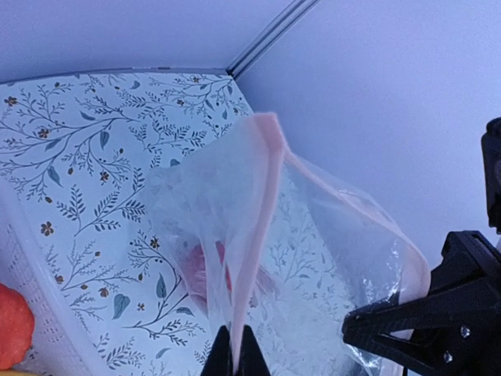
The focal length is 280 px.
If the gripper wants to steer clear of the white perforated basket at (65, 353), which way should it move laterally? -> right
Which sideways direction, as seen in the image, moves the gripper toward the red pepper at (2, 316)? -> left
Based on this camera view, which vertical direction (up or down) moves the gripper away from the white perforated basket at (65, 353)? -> up
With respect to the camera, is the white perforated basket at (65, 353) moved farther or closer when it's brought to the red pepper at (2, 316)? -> closer
